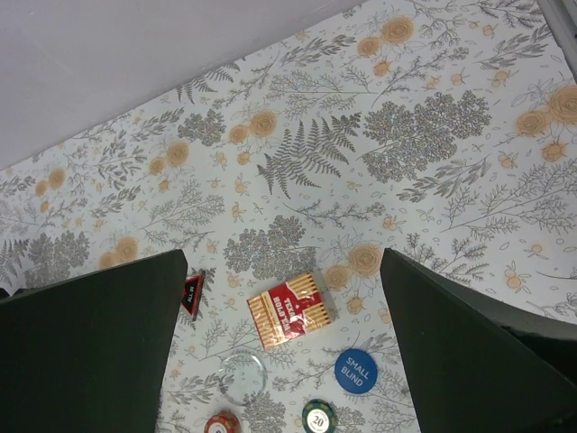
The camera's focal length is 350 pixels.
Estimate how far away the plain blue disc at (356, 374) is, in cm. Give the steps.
True size ≈ 4.9 cm
Edge pixels: (356, 349), (356, 393)
Apparent size = 393 − 349 = 44 px
Distance = focal length × true size / apparent size = 350 × 4.9 / 44 = 39.0 cm
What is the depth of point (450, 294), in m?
0.096
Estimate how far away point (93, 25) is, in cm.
44.0
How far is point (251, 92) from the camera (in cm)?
52.1
